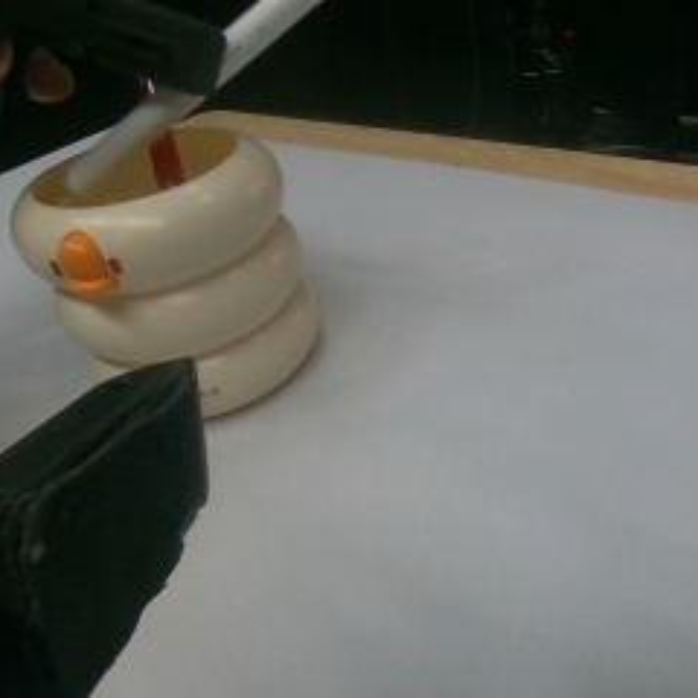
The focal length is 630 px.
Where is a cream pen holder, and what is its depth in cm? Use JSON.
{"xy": [173, 266], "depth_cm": 22.3}
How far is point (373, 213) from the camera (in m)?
0.41
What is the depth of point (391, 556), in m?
0.21
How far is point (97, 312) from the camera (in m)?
0.23
